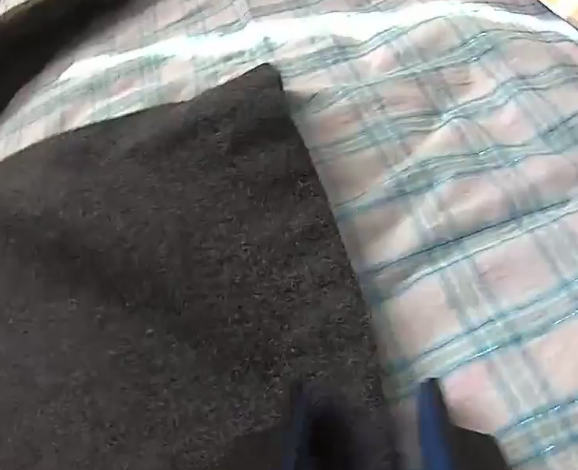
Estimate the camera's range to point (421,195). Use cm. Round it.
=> 16
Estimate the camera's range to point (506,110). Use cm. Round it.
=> 18
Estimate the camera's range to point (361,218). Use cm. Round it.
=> 17
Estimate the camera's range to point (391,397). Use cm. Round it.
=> 12
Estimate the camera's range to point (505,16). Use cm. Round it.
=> 21
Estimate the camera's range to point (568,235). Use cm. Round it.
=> 13
